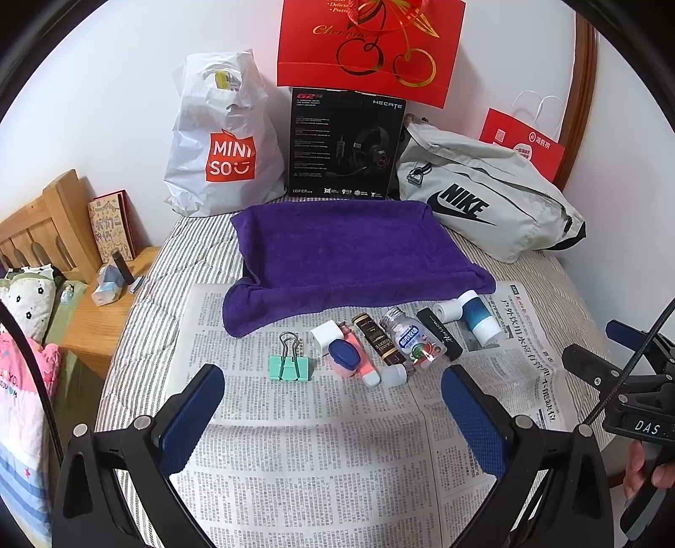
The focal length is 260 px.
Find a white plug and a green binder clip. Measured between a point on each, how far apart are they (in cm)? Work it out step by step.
White plug: pixel (325, 337), depth ≈ 27.2 cm
Green binder clip: pixel (290, 367), depth ≈ 26.0 cm
Gap across the image ≈ 4.7 cm
Depth gap = 27.2 - 26.0 = 1.2 cm
Total distance = sqrt(gap across the image^2 + depth gap^2) = sqrt(4.7^2 + 1.2^2) = 4.9 cm
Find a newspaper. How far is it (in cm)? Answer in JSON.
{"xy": [321, 455], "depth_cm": 19.7}
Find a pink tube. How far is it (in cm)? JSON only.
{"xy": [365, 366], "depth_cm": 26.7}
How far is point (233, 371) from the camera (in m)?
0.260
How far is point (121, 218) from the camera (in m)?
0.529
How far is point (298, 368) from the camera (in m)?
0.260
